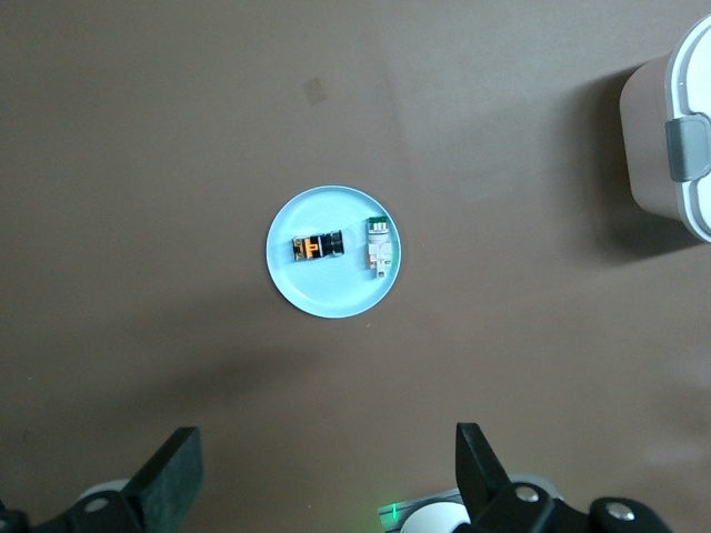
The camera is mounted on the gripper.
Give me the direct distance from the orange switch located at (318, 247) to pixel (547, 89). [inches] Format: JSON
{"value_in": 14.3}

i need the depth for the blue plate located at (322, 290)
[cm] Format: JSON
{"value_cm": 61.2}

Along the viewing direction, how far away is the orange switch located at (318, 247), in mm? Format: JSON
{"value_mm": 575}

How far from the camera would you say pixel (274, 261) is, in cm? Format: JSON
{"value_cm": 60.0}

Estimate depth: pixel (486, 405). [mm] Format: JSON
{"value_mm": 653}

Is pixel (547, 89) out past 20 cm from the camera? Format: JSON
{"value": true}

